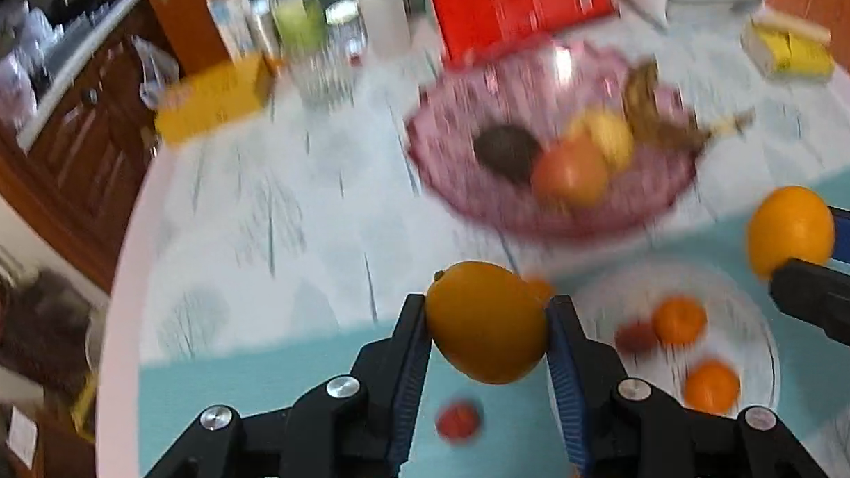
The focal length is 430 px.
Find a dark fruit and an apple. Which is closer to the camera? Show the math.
Dark fruit: at (507, 151), depth: about 38.6 cm
Apple: at (569, 171), depth: about 33.9 cm
Comparison: 33.9 < 38.6
Closer to the camera: apple
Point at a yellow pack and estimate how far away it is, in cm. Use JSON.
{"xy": [790, 50], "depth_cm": 47.6}
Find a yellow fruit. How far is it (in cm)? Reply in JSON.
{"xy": [606, 133], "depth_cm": 36.7}
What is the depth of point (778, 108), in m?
0.476
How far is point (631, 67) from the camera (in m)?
0.438
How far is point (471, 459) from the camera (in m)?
0.271
